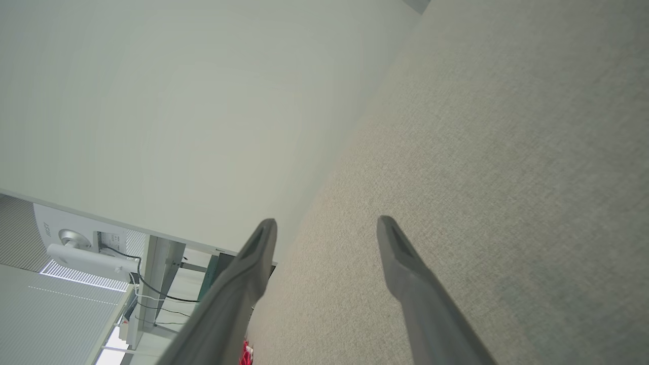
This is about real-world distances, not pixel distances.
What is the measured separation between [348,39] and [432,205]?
1.865 feet

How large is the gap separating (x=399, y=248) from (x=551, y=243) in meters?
0.076

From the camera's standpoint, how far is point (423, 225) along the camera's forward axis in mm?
186

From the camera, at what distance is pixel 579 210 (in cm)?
10.3

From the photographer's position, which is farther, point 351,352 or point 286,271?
point 286,271

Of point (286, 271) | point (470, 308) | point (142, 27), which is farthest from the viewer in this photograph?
point (142, 27)

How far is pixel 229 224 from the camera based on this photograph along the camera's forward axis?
0.910 metres

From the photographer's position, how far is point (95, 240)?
1.033 metres

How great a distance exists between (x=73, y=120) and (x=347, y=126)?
75.9 centimetres

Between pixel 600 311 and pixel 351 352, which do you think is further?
pixel 351 352

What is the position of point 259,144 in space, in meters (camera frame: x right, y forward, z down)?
(-0.193, 0.741, -0.172)

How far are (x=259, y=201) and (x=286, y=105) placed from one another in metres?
0.338

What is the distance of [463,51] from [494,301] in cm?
20.6

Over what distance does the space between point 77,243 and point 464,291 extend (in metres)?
1.435

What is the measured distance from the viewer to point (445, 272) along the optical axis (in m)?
0.153

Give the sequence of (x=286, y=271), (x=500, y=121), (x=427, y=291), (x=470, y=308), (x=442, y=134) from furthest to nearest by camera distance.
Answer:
1. (x=286, y=271)
2. (x=442, y=134)
3. (x=500, y=121)
4. (x=470, y=308)
5. (x=427, y=291)

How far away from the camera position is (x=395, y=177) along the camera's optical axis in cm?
24.4

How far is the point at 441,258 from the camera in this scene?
6.30 inches

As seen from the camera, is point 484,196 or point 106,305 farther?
point 106,305

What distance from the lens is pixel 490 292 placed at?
0.125m

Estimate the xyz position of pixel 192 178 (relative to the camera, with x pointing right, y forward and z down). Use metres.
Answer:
(-0.420, 0.792, -0.076)

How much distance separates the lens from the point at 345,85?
65.6cm

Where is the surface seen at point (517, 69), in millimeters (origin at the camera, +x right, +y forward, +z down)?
(125, 158, -86)
